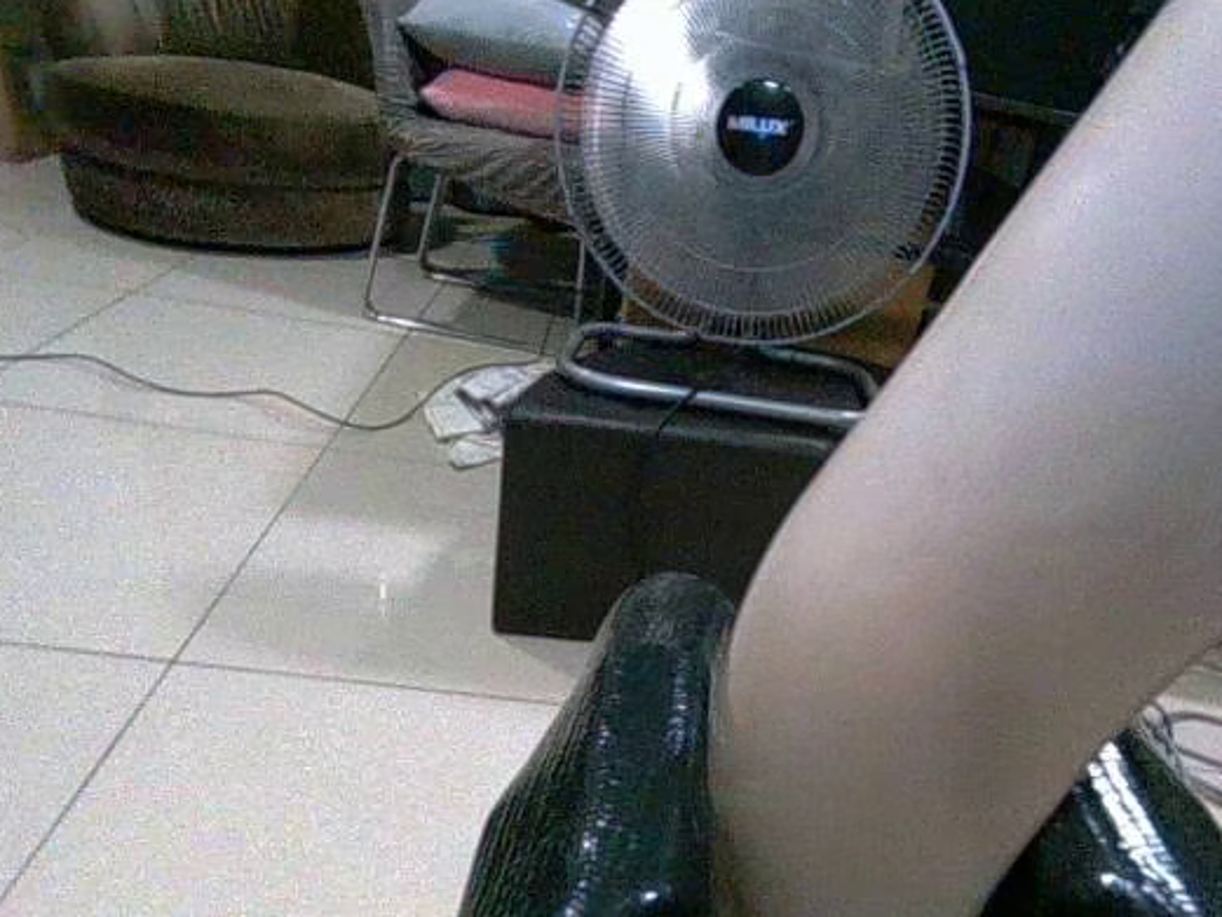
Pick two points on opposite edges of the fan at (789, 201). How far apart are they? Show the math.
Actual size ≈ 40.5 cm
Endpoints: (566, 201), (953, 201)
Apparent size = 953 - 566 = 387 px
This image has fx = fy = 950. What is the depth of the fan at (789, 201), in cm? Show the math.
Distance from the camera = focal length × actual size / apparent size = 950 × 40.5 / 387 = 99.4 cm
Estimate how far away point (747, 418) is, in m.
1.05
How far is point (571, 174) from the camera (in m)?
0.99
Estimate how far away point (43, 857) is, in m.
0.78
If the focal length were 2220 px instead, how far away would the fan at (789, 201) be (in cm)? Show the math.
Distance from the camera = focal length × actual size / apparent size = 2220 × 40.5 / 387 = 232.3 cm
